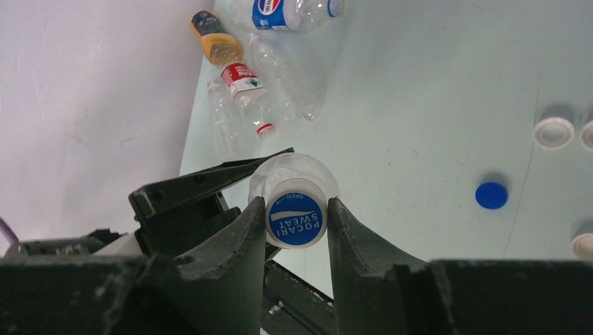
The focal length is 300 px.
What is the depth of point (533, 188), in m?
0.31
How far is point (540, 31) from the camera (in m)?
0.31
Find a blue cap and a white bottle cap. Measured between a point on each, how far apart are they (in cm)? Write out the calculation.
Blue cap: at (491, 192), depth ≈ 32.4 cm
White bottle cap: at (297, 202), depth ≈ 12.9 cm
Offset in the image plane ≈ 20.9 cm
Depth offset = 32.4 − 12.9 = 19.5 cm
Straight-line distance = √(offset in the image plane² + depth offset²) = √(20.9² + 19.5²) = 28.6 cm
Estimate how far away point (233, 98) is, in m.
0.54
